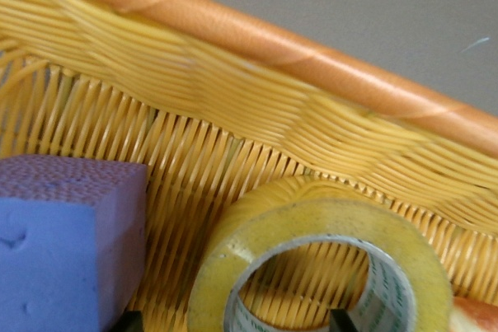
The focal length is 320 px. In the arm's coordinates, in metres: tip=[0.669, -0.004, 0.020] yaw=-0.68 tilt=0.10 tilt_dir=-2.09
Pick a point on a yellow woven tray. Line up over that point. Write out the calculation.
Yellow woven tray: at (339, 74)
Spot straight below the gripper: (237, 315)
Offset right in the image ≈ 0.034 m
Offset up in the image ≈ 0.109 m
Image right, in the arm's axes = (cos(yaw), sin(yaw)) = (cos(-0.68), sin(-0.68)) = (0.778, -0.629)
Image up, in the arm's axes = (-sin(yaw), cos(yaw)) = (0.629, 0.778)
Move = offset right * image right + offset up * image up = 0.034 * (0.778, -0.629) + 0.109 * (0.629, 0.778) = (0.095, 0.063) m
New position = tip + move = (0.669, -0.004) + (0.095, 0.063) = (0.764, 0.059) m
Distance to move = sqrt(0.095^2 + 0.063^2) = 0.114 m
Lined up before the move (within 0.02 m)? 0.114 >= 0.02, so no
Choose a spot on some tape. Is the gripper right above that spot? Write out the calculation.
Tape: at (322, 218)
Spot straight below the gripper: (237, 315)
Offset right in the image ≈ 0.035 m
Offset up in the image ≈ 0.060 m
Image right, in the arm's axes = (cos(yaw), sin(yaw)) = (cos(-0.68), sin(-0.68)) = (0.778, -0.629)
Image up, in the arm's axes = (-sin(yaw), cos(yaw)) = (0.629, 0.778)
Move = offset right * image right + offset up * image up = 0.035 * (0.778, -0.629) + 0.060 * (0.629, 0.778) = (0.065, 0.025) m
New position = tip + move = (0.669, -0.004) + (0.065, 0.025) = (0.734, 0.021) m
Distance to move = sqrt(0.065^2 + 0.025^2) = 0.070 m
Lined up (within 0.02 m)? 0.070 >= 0.02, so no
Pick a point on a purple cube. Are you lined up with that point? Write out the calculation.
Purple cube: at (62, 246)
Spot straight below the gripper: (237, 315)
Offset right in the image ≈ -0.055 m
Offset up in the image ≈ 0.056 m
Image right, in the arm's axes = (cos(yaw), sin(yaw)) = (cos(-0.68), sin(-0.68)) = (0.778, -0.629)
Image up, in the arm's axes = (-sin(yaw), cos(yaw)) = (0.629, 0.778)
Move = offset right * image right + offset up * image up = -0.055 * (0.778, -0.629) + 0.056 * (0.629, 0.778) = (-0.008, 0.078) m
New position = tip + move = (0.669, -0.004) + (-0.008, 0.078) = (0.661, 0.074) m
Distance to move = sqrt((-0.008)^2 + 0.078^2) = 0.078 m
Lined up (within 0.02 m)? 0.078 >= 0.02, so no
